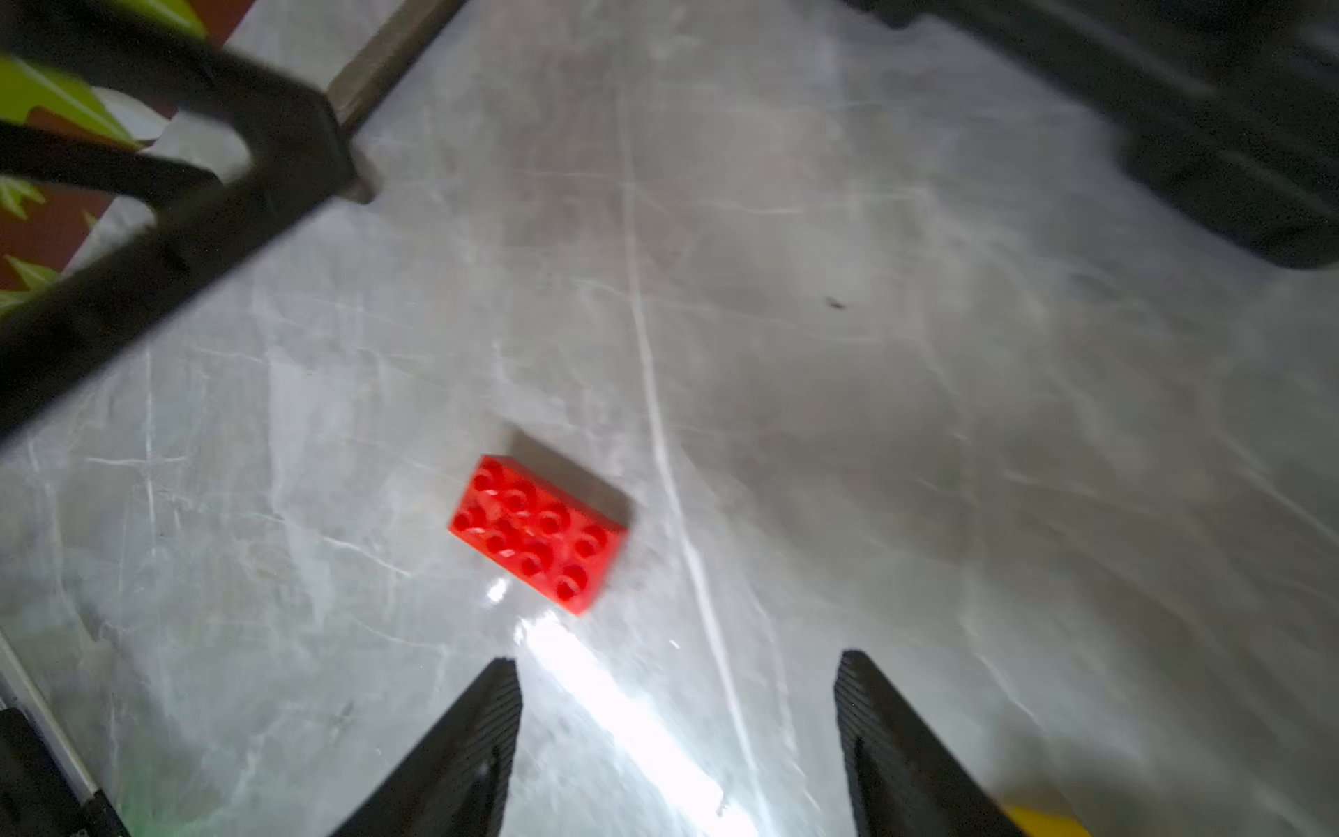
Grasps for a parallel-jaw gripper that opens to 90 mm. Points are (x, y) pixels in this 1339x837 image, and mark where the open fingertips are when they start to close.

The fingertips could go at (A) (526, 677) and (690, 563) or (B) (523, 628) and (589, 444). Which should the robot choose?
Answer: B

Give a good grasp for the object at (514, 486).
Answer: [[514, 592], [577, 465]]

